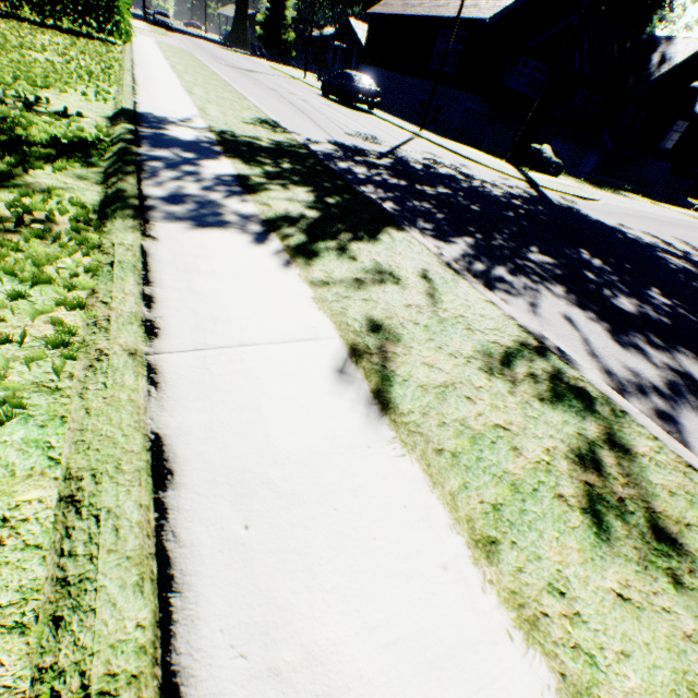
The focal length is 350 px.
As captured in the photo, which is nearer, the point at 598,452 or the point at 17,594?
the point at 17,594

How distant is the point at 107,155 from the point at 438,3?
31680 millimetres

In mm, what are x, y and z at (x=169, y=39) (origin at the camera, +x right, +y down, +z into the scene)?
(-14097, -24294, 27422)

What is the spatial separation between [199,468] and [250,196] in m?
3.66

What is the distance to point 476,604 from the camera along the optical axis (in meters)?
1.35

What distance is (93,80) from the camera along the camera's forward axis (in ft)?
24.6

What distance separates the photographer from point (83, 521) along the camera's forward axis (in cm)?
126

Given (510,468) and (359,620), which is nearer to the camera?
(359,620)

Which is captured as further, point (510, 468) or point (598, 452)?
point (598, 452)

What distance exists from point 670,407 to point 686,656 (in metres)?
2.39

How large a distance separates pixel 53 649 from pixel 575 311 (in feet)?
16.8

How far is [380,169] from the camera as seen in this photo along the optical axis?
27.0ft

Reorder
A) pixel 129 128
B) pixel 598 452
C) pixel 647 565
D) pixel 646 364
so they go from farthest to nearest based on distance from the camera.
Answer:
1. pixel 129 128
2. pixel 646 364
3. pixel 598 452
4. pixel 647 565

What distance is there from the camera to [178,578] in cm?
118

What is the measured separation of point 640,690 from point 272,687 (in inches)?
51.9

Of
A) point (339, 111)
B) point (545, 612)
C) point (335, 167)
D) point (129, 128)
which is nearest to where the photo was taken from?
point (545, 612)

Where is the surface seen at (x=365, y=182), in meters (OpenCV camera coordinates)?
(0.33, -3.26, 6.85)

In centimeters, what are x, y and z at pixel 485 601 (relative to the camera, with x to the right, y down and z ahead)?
(54, 99, 137)

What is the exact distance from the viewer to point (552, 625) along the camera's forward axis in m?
1.35

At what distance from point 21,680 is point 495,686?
1441mm

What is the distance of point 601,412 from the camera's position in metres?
2.56

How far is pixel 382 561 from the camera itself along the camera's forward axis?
138 centimetres

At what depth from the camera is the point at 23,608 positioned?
1.10m
